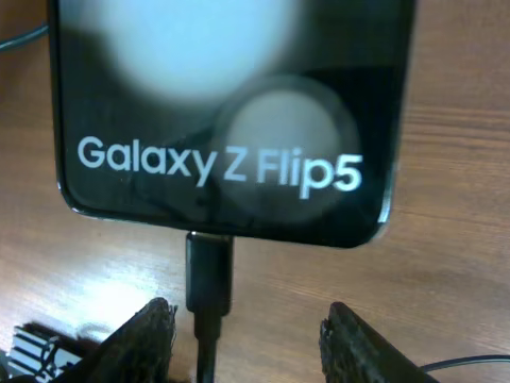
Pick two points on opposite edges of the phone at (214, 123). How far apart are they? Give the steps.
Actual span ≈ 7.1 cm
Edge pixels: (54, 123), (400, 123)
Span in pixels = 400 − 54 = 346 px
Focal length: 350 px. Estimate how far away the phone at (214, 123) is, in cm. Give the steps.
Distance = focal length × actual span / span in pixels = 350 × 7.1 / 346 = 7.2 cm
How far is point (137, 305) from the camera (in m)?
0.461
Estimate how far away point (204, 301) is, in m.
0.085
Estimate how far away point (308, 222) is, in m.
0.066
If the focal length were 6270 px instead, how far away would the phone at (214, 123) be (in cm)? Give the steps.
Distance = focal length × actual span / span in pixels = 6270 × 7.1 / 346 = 128.7 cm
